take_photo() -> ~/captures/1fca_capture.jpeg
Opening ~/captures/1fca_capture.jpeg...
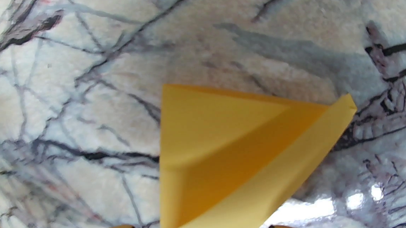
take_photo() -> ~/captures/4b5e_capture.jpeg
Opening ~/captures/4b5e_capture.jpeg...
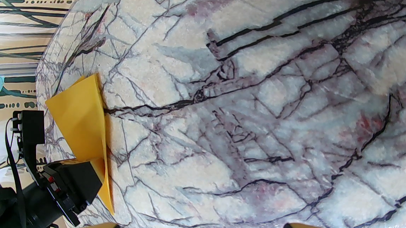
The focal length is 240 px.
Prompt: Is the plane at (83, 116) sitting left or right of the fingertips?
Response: left

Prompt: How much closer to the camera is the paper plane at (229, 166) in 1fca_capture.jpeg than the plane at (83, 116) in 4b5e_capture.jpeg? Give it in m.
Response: 0.202 m

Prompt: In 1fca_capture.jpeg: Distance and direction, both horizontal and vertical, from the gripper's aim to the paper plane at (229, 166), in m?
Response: 0.009 m right, 0.011 m up

